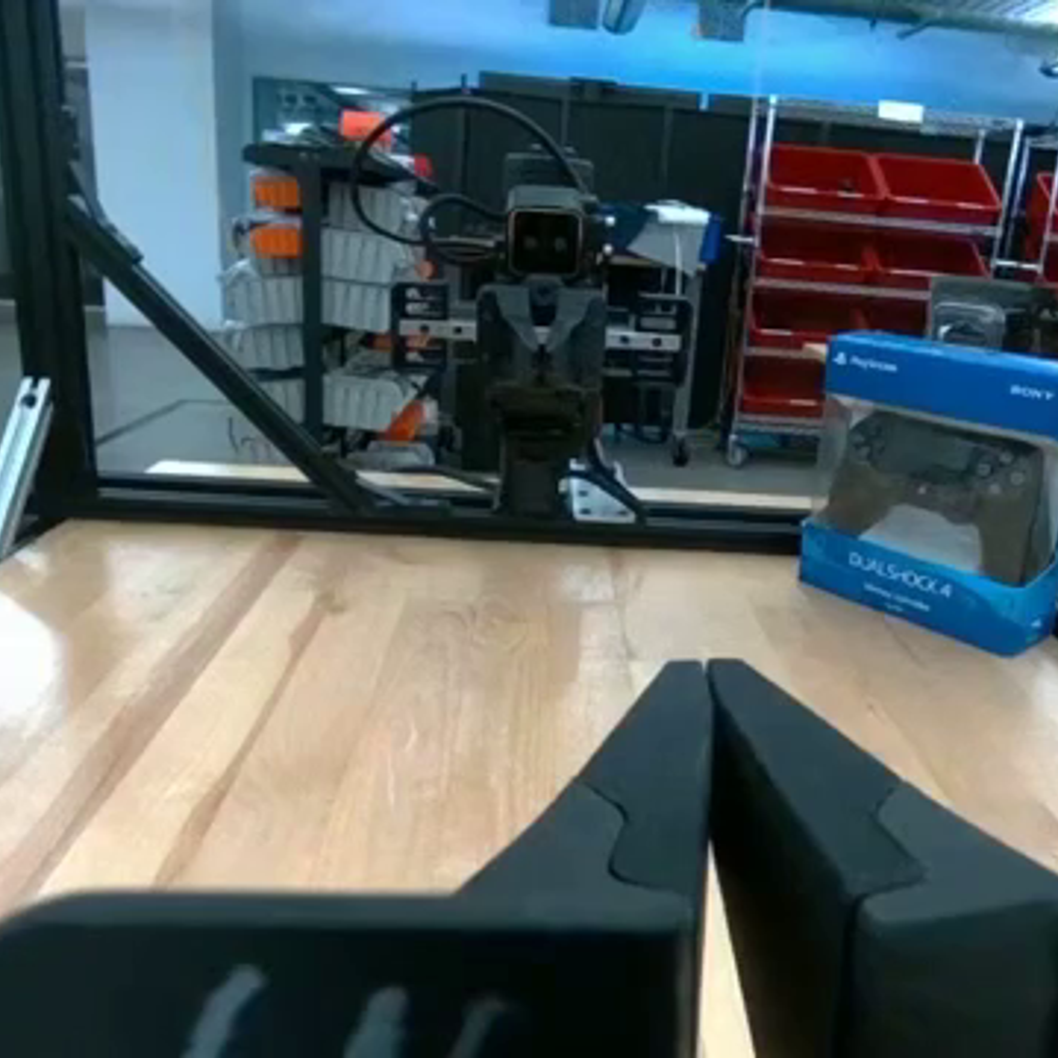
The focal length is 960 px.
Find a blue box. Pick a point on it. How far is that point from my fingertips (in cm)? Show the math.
Where the fingertips would meet: at (701, 693), depth: about 10.9 cm
Blue box: at (959, 424), depth: about 58.3 cm
Forward = object depth - fingertip depth = 58.3 - 10.9 = 47.4 cm
Right of the fingertips: about 20.4 cm
Down from the fingertips: about -8.3 cm
Total distance = sqrt(forward^2 + right^2 + down^2) = sqrt(47.4^2 + 20.4^2 + (-8.3)^2) = 52.3 cm
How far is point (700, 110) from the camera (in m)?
3.470
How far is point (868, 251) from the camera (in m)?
3.572
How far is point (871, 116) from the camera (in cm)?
355.1
